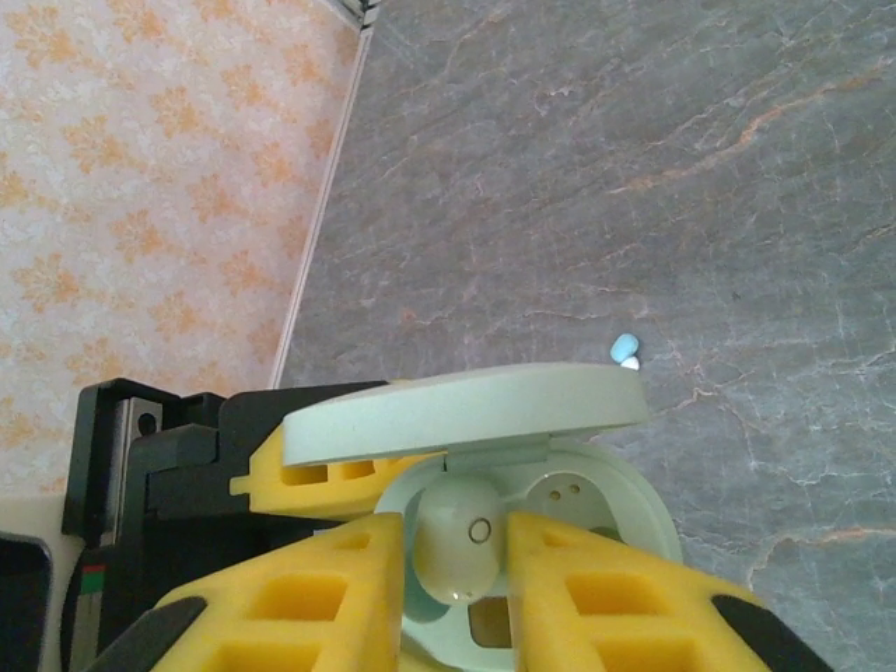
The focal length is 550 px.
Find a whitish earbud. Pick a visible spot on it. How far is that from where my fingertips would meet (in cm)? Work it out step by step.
Where the fingertips would meet: at (455, 537), depth ~ 9.3 cm
Whitish earbud: at (451, 539), depth ~ 8.9 cm
Forward = object depth - fingertip depth = 8.9 - 9.3 = -0.4 cm
Right of the fingertips ~ -0.1 cm
Down from the fingertips ~ -0.1 cm
Distance = sqrt(forward**2 + right**2 + down**2) = sqrt((-0.4)**2 + (-0.1)**2 + (-0.1)**2) = 0.4 cm
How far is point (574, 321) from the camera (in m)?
0.418
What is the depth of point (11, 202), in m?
0.495
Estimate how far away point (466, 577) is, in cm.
8.9
